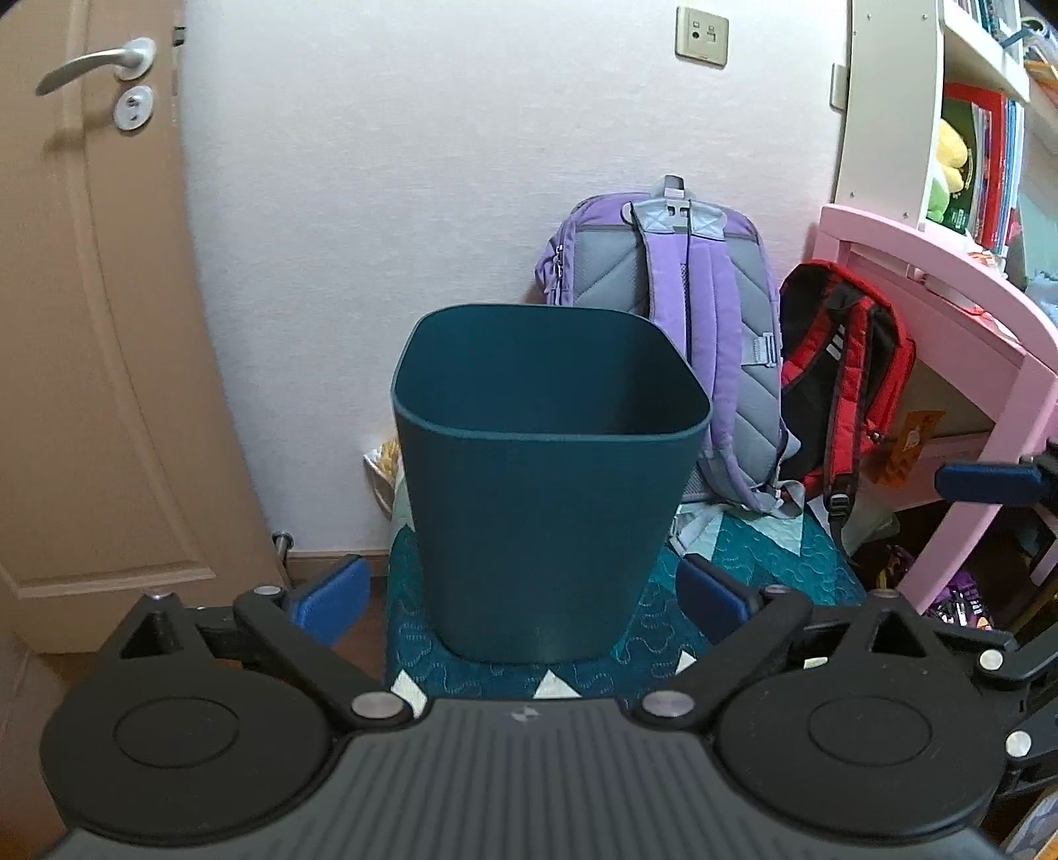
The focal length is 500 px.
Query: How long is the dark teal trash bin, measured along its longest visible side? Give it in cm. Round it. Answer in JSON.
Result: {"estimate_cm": 34}
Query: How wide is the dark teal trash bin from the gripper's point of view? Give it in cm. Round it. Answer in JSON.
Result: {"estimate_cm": 19}
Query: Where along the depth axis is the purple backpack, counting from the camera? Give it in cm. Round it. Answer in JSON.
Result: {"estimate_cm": 56}
